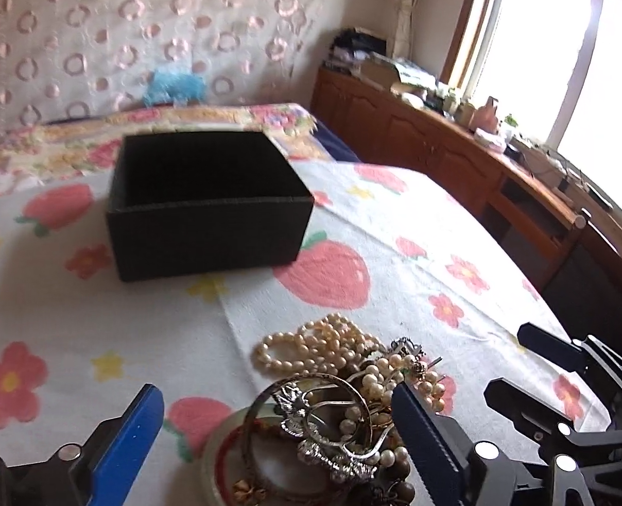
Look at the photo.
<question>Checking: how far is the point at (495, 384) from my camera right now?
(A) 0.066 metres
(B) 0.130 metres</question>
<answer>B</answer>
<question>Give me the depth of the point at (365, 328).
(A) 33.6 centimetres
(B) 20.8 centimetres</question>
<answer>B</answer>
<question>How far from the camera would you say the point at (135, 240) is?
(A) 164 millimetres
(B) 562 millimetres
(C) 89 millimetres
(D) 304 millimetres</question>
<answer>A</answer>
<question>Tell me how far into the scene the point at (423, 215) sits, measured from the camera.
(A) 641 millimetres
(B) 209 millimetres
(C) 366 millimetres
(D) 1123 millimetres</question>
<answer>C</answer>
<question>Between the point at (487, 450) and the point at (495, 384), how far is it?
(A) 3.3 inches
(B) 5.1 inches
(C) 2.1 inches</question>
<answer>A</answer>
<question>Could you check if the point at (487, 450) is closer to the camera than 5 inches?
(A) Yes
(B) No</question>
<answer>A</answer>
